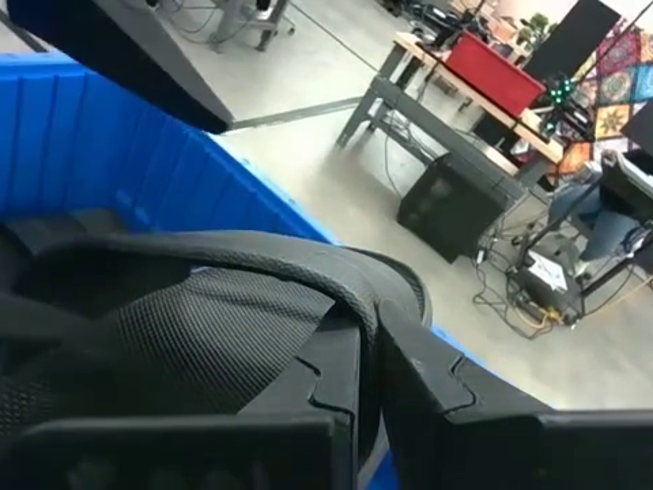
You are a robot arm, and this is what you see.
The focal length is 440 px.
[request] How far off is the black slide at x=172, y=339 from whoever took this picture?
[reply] 13.3 cm.
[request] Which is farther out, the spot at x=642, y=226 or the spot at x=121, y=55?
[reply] The spot at x=642, y=226.
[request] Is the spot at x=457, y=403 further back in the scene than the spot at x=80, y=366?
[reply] No.
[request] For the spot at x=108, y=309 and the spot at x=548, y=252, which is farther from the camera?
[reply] The spot at x=548, y=252.
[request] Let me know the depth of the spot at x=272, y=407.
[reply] 6.1 cm.
